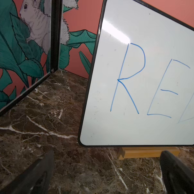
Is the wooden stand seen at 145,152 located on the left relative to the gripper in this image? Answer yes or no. No.
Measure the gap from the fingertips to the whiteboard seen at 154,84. 21.0 centimeters in a straight line.
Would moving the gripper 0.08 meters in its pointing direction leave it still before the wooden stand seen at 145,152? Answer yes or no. Yes.
